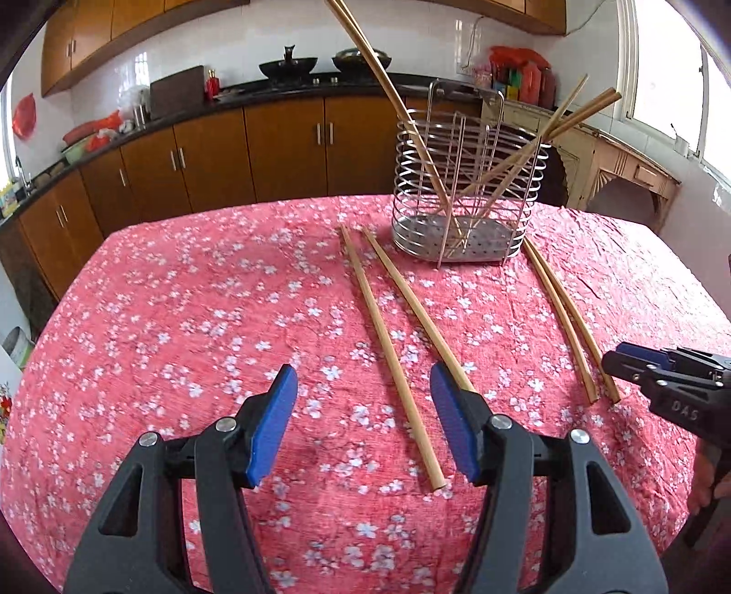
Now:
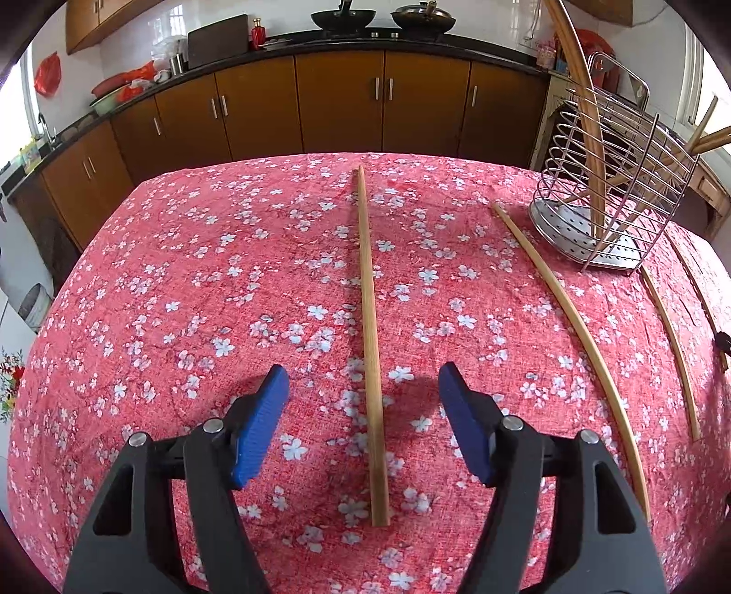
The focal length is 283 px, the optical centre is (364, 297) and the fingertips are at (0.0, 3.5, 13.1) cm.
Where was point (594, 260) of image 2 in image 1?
[450, 257]
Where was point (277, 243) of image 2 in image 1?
[202, 274]
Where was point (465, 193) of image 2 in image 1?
[343, 224]
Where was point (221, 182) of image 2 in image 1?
[170, 233]
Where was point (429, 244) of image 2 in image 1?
[301, 265]
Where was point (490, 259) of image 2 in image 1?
[346, 269]
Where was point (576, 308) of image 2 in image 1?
[418, 295]
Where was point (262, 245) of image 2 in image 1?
[193, 276]
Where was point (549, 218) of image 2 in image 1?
[399, 229]
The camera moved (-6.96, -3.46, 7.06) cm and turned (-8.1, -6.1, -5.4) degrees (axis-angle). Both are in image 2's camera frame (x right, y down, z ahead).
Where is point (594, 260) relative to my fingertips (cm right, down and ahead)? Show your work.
In image 1: (450, 257)
Lens distortion: too large to triangulate
Depth ≈ 16.7 cm
Right of the camera ≈ 18.1 cm
Down from the camera ≈ -2.9 cm
Offset = (right, down, depth) - fingertips = (18.1, -2.9, 16.7) - (0.0, 3.5, 13.1) = (18.1, -6.4, 3.6) cm
Would the fingertips close on that exact spot? no
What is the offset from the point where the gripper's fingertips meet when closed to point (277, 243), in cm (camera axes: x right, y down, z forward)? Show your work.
In image 1: (202, 274)
Lens distortion: too large to triangulate
Depth ≈ 18.2 cm
Right of the camera ≈ -5.9 cm
Down from the camera ≈ -3.6 cm
Offset = (right, down, depth) - fingertips = (-5.9, -3.6, 18.2) - (0.0, 3.5, 13.1) = (-5.9, -7.1, 5.1) cm
Would the fingertips close on that exact spot? no
